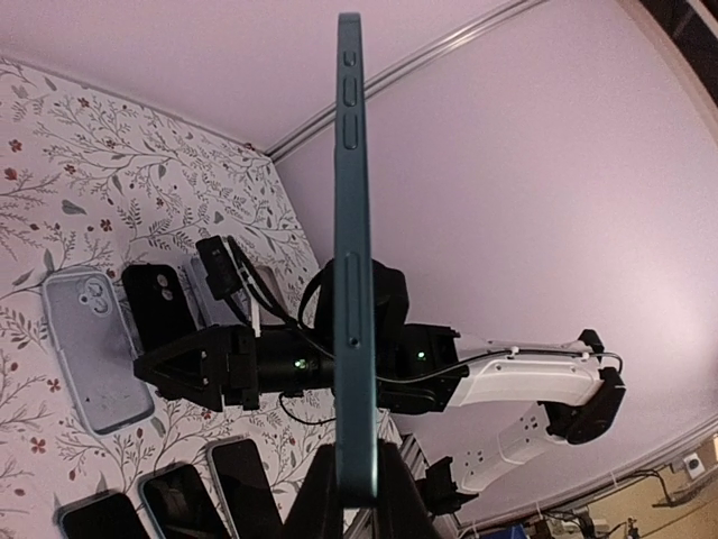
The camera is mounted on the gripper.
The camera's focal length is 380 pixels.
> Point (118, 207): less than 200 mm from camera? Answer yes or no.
no
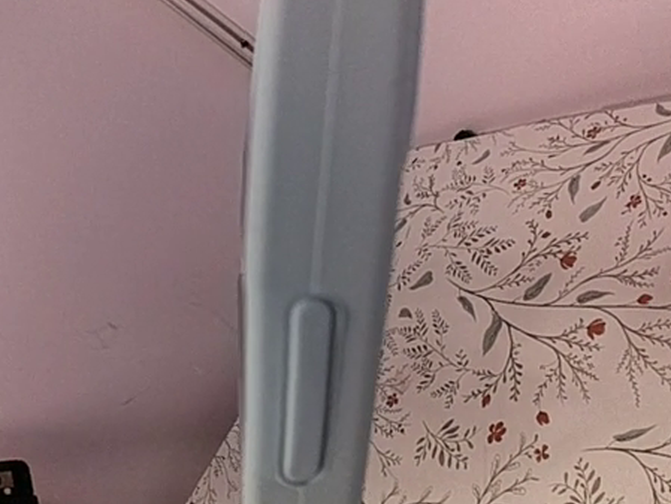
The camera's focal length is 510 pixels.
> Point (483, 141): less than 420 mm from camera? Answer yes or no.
no
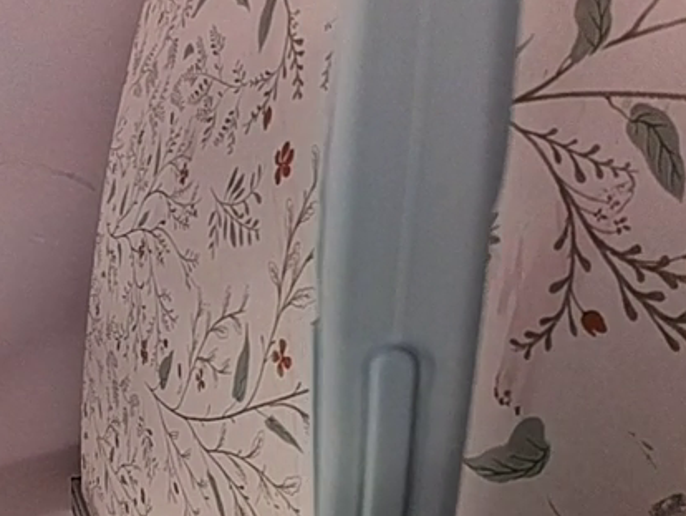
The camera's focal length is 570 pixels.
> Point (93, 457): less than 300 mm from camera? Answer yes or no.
no
